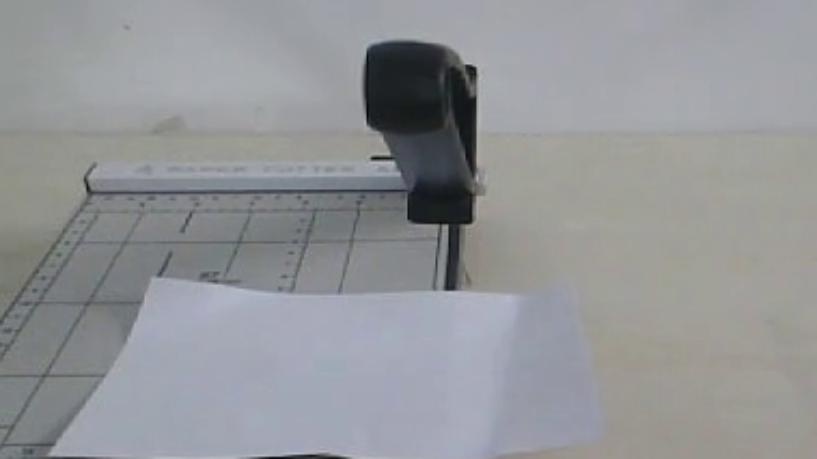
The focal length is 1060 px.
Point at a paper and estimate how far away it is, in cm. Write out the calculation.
Position in the image: (225, 371)
Edge pixels: (111, 369), (592, 373)
Size in the image = sqrt((592 - 111)**2 + (373 - 369)**2) = 481 px
Real size ~ 18.0 cm
Depth = focal length * real size / size in the image = 1060 * 18.0 / 481 = 39.7 cm
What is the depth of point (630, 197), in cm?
60.1
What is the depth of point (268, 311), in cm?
43.4
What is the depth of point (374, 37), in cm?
64.2
